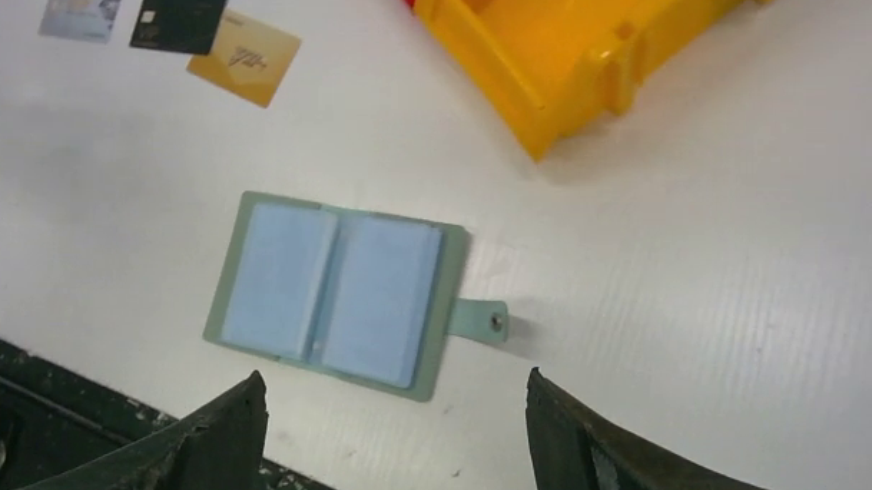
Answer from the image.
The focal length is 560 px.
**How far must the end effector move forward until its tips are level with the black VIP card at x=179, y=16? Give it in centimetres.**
37.2

